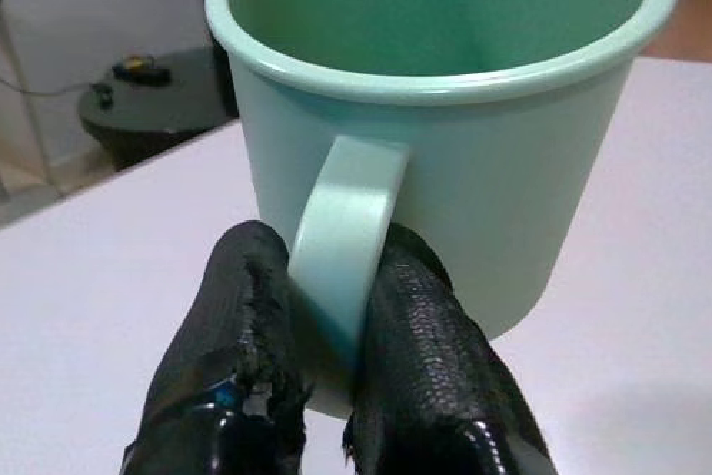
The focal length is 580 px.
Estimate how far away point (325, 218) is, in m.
0.080
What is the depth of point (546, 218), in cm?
10.8
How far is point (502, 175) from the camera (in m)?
0.091
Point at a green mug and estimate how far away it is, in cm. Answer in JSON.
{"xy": [442, 108], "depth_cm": 8.1}
